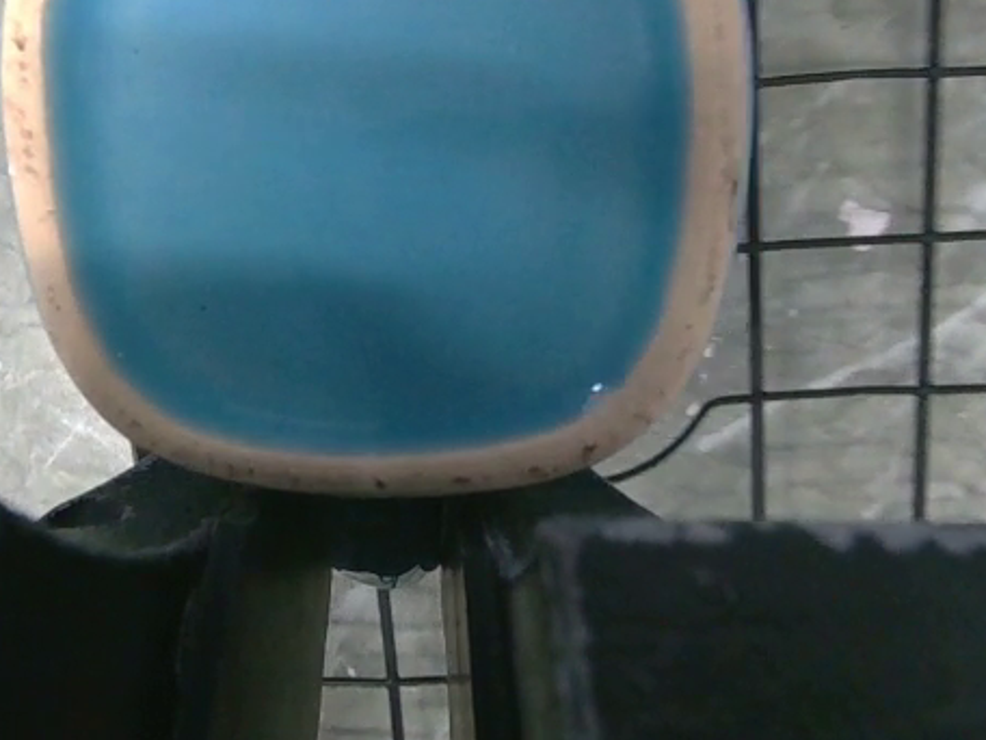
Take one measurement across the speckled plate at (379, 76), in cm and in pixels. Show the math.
Actual size ≈ 5.4 cm
Edges: (5, 103), (751, 103)
Apparent size = 751 - 5 = 746 px
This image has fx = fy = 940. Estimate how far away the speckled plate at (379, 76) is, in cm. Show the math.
Distance = focal length × actual size / apparent size = 940 × 5.4 / 746 = 6.8 cm
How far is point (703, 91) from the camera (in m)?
0.066
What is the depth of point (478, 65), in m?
0.064
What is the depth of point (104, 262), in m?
0.070
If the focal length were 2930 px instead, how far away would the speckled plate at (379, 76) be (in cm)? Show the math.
Distance = focal length × actual size / apparent size = 2930 × 5.4 / 746 = 21.2 cm
